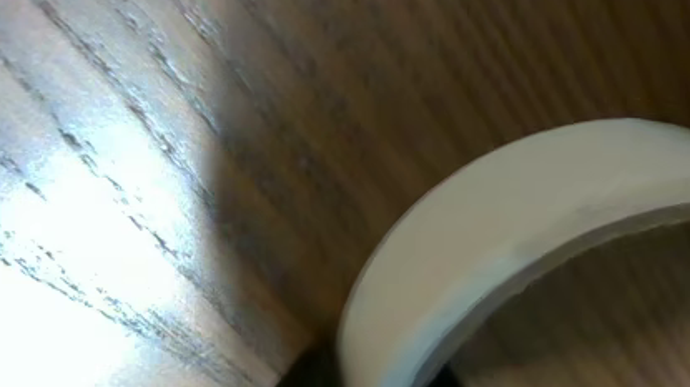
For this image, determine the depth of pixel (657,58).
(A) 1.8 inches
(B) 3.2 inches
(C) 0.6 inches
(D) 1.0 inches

(B)

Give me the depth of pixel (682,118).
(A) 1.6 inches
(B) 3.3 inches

(B)

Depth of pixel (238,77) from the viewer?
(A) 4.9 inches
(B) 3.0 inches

(B)

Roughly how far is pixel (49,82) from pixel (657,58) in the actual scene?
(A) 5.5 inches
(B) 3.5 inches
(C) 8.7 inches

(B)

